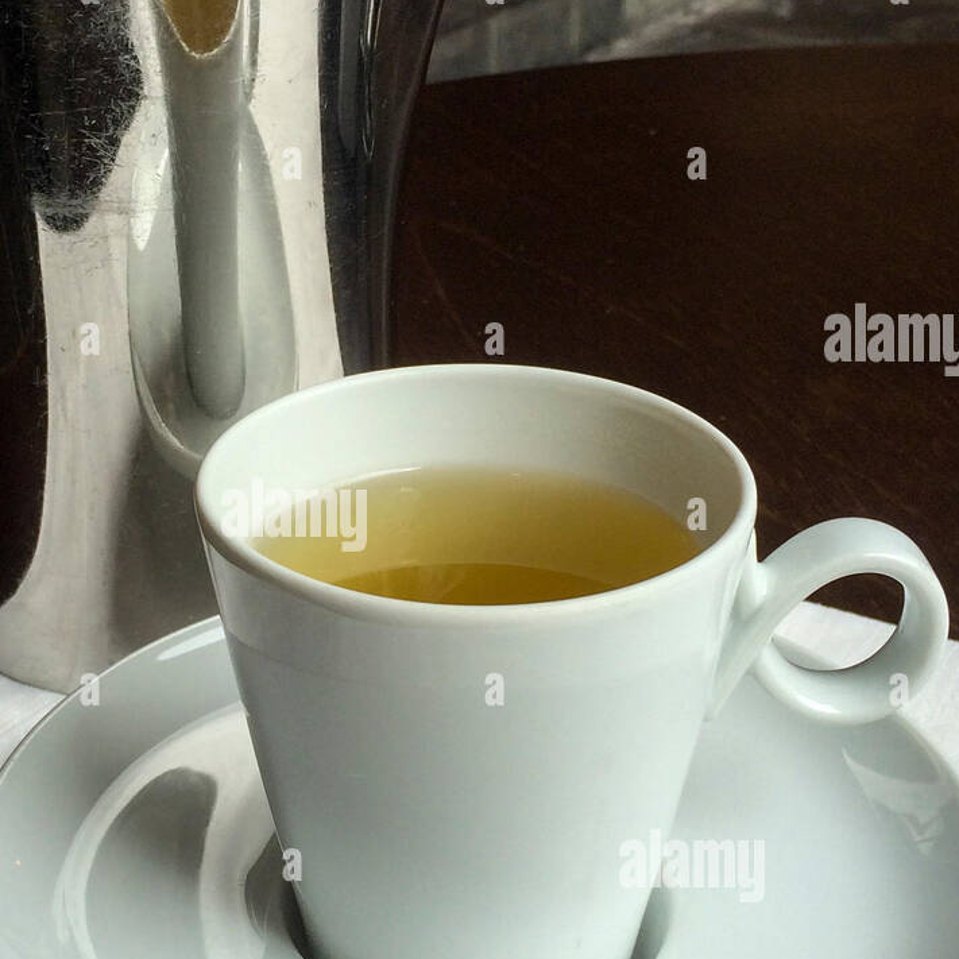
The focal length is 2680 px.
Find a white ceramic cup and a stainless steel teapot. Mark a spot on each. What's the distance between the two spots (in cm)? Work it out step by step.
White ceramic cup: pixel (511, 703), depth: about 38.2 cm
Stainless steel teapot: pixel (119, 188), depth: about 48.4 cm
Gap across the image: about 10.8 cm
Depth gap = 48.4 - 38.2 = 10.2 cm
Distance = sqrt(gap across the image^2 + depth gap^2) = sqrt(10.8^2 + 10.2^2) = 14.9 cm
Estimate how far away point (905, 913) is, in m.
0.41
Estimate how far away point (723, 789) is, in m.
0.44
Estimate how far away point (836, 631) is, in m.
0.52
